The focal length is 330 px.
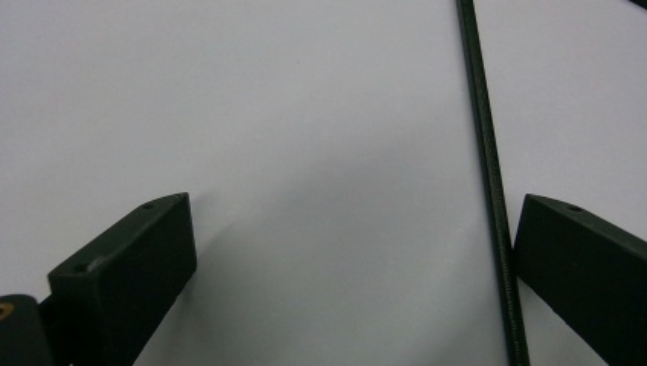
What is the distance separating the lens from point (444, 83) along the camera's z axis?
0.124 meters

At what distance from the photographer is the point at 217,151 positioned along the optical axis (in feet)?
0.376

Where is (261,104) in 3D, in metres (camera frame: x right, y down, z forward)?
(-0.023, -0.029, 0.122)

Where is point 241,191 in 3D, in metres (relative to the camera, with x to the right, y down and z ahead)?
(-0.027, 0.003, 0.109)

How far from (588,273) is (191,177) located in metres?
0.110

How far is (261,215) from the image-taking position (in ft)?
0.347

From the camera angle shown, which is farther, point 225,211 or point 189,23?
point 189,23

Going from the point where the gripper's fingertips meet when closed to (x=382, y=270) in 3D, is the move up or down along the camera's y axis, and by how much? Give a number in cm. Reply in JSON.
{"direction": "down", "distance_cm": 1.9}

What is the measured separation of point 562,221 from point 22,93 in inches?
7.13

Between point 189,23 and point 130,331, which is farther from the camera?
point 189,23

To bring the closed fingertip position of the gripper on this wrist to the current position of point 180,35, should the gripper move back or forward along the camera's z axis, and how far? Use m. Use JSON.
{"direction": "forward", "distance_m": 0.023}

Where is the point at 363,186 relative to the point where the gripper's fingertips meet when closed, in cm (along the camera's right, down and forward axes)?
(0.4, -0.6, -0.5)

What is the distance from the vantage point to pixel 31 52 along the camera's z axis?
0.134 metres

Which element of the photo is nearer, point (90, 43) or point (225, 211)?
point (225, 211)

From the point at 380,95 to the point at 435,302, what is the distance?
73 mm

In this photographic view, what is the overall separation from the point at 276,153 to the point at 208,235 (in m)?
0.035

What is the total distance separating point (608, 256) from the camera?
6.2 centimetres

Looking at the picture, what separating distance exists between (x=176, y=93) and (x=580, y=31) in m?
0.163

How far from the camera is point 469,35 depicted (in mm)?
132

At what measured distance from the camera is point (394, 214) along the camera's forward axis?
0.105m

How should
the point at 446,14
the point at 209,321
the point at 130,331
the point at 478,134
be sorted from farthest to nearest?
the point at 446,14 > the point at 478,134 > the point at 209,321 > the point at 130,331

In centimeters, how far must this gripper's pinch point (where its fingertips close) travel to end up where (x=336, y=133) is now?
2.6

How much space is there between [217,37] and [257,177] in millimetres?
67

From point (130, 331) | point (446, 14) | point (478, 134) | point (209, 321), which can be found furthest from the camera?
point (446, 14)

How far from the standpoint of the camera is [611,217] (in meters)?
0.103

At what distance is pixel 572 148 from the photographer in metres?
0.113

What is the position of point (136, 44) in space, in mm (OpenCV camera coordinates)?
(-77, -57, 135)
